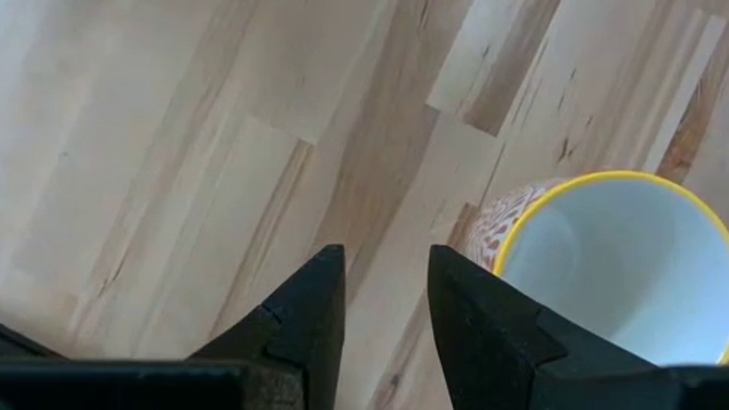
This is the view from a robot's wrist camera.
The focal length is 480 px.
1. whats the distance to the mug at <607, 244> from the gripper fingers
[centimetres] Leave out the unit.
20
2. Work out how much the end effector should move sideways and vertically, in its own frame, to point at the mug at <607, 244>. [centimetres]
13 right, 6 down
